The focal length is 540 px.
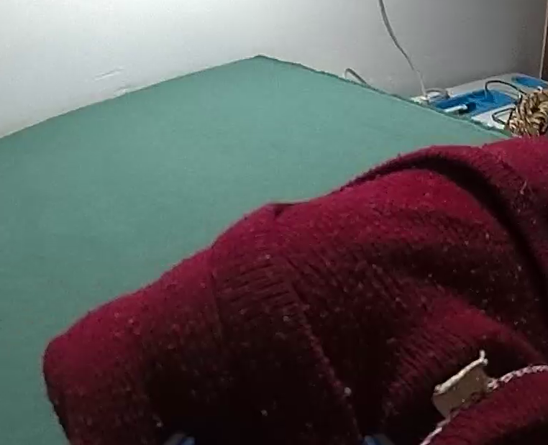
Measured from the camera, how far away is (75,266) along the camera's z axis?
341 mm

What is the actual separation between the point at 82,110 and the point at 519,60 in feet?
3.536

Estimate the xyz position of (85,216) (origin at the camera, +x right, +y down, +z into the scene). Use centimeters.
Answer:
(-14.7, -0.9, 40.3)

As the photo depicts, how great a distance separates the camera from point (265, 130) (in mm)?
523

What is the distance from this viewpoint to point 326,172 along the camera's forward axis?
43.0 cm

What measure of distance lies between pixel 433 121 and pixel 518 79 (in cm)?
81.1

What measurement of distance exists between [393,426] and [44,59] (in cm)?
64.2

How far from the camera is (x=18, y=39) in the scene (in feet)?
1.941

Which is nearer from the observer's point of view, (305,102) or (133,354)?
(133,354)

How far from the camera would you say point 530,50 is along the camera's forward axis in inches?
49.17

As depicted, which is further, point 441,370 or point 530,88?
point 530,88

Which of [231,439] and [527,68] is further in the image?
[527,68]

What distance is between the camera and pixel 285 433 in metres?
0.139

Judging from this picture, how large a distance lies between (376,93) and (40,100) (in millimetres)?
417

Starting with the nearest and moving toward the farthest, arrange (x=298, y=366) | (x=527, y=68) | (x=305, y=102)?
(x=298, y=366), (x=305, y=102), (x=527, y=68)

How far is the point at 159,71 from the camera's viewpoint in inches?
28.56

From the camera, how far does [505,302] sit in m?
0.160

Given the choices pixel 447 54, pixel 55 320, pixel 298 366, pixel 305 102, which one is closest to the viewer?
pixel 298 366

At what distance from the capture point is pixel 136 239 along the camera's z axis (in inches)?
14.27

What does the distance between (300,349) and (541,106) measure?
0.700m

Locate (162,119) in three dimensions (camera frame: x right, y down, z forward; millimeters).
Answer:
(-123, -116, 580)

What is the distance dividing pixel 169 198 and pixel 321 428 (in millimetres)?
300

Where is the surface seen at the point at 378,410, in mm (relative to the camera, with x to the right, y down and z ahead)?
(30, 53, 146)
